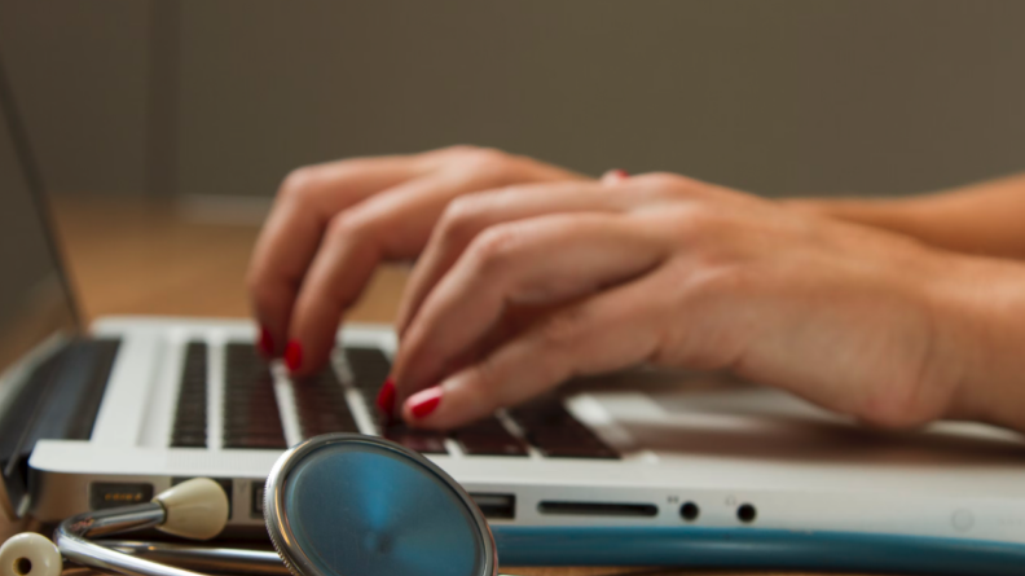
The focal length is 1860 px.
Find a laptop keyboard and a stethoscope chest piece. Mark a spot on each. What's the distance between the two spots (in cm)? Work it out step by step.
Laptop keyboard: at (338, 413), depth ~ 43.9 cm
Stethoscope chest piece: at (381, 527), depth ~ 31.3 cm
Gap across the image ~ 2.6 cm
Depth gap = 43.9 - 31.3 = 12.6 cm
Straight-line distance = sqrt(gap across the image**2 + depth gap**2) = sqrt(2.6**2 + 12.6**2) = 12.9 cm
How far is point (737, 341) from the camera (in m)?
0.421
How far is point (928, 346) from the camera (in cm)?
42.3
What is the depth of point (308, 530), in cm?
30.6
